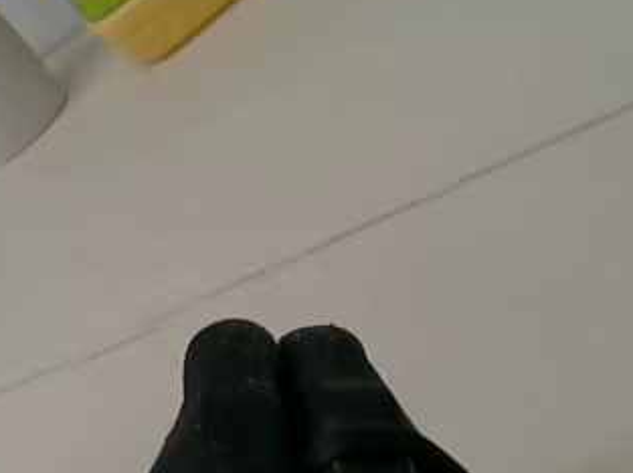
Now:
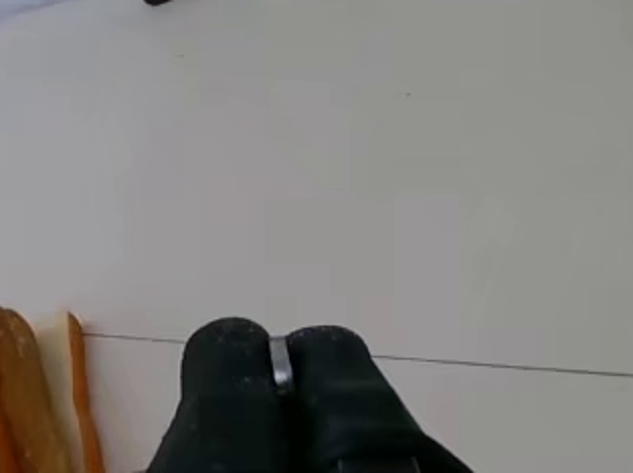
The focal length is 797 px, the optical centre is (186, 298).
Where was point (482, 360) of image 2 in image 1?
out of view
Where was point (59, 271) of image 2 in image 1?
out of view
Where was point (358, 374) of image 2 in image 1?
on the gripper
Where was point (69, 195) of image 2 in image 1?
out of view
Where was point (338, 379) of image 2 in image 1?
on the gripper
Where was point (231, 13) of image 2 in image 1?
out of view
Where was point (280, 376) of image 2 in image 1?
on the gripper
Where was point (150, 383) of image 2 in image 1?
out of view
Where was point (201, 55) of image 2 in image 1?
out of view
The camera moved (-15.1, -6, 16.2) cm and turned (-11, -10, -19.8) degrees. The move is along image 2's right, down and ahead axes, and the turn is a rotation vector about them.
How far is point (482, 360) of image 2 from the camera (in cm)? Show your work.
In image 1: out of view, so can't triangulate
Depth by eye ≈ 22.3 cm
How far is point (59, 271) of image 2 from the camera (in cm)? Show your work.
In image 1: out of view, so can't triangulate
Depth by eye ≈ 37.4 cm
